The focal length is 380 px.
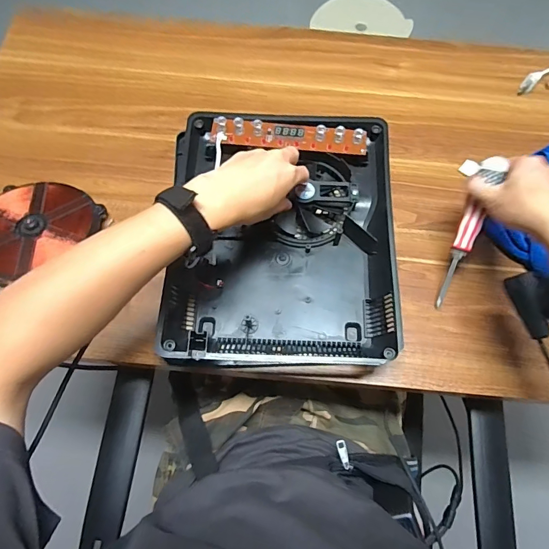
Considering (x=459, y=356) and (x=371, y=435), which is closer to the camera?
(x=459, y=356)

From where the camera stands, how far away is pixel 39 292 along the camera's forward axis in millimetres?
295

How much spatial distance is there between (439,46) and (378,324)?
525mm

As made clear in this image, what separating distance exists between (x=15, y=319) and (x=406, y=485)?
480mm

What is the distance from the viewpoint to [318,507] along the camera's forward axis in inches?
15.84

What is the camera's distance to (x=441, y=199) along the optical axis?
1.855 feet

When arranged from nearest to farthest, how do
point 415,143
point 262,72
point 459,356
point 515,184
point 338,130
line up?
point 515,184 < point 459,356 < point 338,130 < point 415,143 < point 262,72

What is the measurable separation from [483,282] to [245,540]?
42.6 cm

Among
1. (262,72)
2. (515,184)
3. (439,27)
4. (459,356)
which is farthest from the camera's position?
(439,27)

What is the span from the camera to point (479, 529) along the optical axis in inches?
18.55

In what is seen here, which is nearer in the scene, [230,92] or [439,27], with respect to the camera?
[230,92]

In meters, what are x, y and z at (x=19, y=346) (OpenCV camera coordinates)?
(-0.185, 0.054, 0.281)

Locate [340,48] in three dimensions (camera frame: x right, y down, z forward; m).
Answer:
(0.113, -0.377, 0.684)

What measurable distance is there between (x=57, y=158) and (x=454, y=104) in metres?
0.614

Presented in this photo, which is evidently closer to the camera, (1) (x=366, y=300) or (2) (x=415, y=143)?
(1) (x=366, y=300)

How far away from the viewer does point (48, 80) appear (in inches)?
24.47

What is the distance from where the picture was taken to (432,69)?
2.188 feet

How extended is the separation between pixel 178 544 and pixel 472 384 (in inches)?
14.51

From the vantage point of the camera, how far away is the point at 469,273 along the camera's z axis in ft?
1.706

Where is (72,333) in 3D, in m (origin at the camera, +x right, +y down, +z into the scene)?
(-0.160, 0.049, 0.307)

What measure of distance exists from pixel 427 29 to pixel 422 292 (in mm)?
1917

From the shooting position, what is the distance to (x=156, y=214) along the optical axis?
0.350 m

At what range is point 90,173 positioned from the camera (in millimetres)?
580
